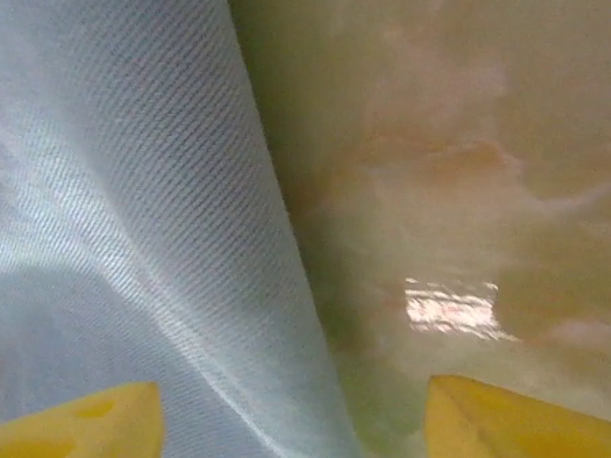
With the spot at (607, 186) as zero, what's the depth of the spot at (163, 193)?
0.9 in
What's the depth of the spot at (479, 18) in this frame?
(1) 3.2 in
(2) 6.4 in
(1) 3.2 in
How far is the spot at (237, 59) from where the picture was taken?
(1) 3.9 in
(2) 1.9 in
(3) 8.1 in
(4) 0.9 in
(1) 3.9 in
Guess how far the spot at (598, 199) is from the lens.
(1) 3.3 in
(2) 1.6 in
(3) 6.6 in
(4) 13.2 in
(1) 3.3 in
Estimate depth: the spot at (287, 23).
(1) 4.0 in
(2) 1.9 in
(1) 4.0 in
Distance of the spot at (524, 170) from the lens?
(1) 5.0 in
(2) 1.7 in
(3) 3.4 in
(4) 2.4 in
(3) 3.4 in
